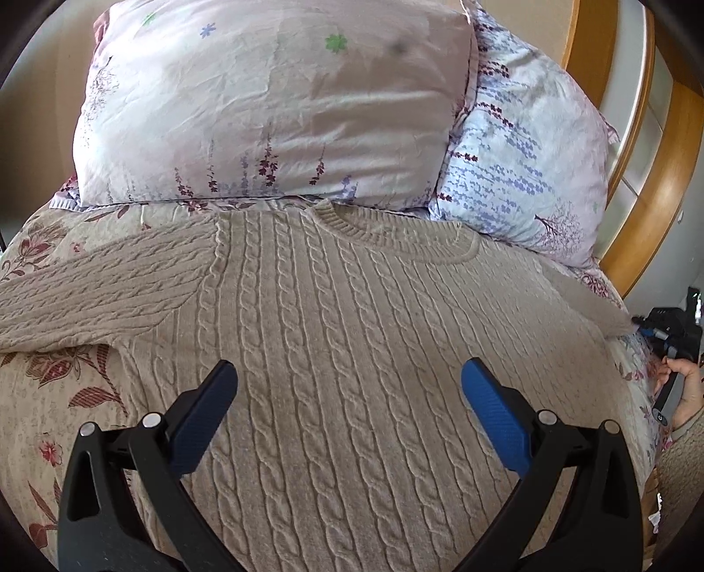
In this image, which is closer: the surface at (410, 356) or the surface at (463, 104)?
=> The closer one is the surface at (410, 356).
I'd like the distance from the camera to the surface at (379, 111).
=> The camera is 249 mm from the surface at (379, 111).
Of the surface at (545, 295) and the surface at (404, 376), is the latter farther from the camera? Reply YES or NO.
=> NO.
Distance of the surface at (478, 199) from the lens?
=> The depth is 322 mm.
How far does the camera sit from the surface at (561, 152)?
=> Estimated at 291 mm.
